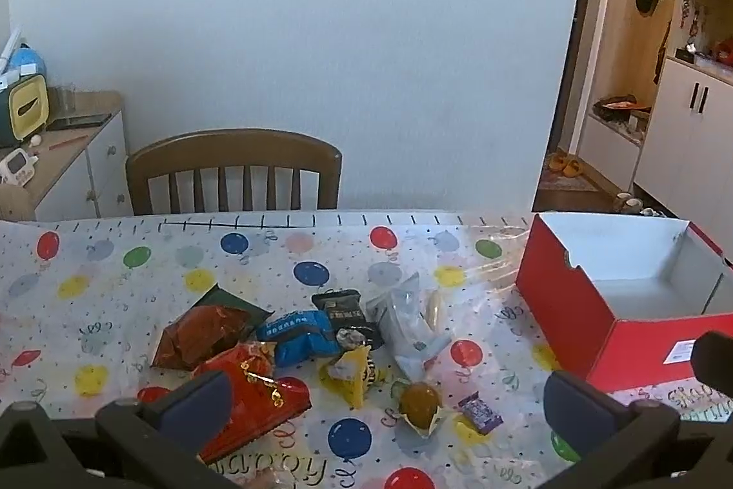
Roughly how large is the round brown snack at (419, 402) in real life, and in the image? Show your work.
Actual span ≈ 3.9 cm
Opposite edges: (409, 423), (428, 384)
Span in pixels = √((428 - 409)² + (423 - 384)²) = 43 px
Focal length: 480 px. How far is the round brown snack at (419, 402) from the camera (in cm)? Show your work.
Depth = focal length × actual span / span in pixels = 480 × 3.9 / 43 = 43.5 cm
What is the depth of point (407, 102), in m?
1.312
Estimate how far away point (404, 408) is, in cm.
41.9
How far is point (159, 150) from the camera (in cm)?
86.1
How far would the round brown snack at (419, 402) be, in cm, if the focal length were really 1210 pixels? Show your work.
Depth = focal length × actual span / span in pixels = 1210 × 3.9 / 43 = 109.7 cm
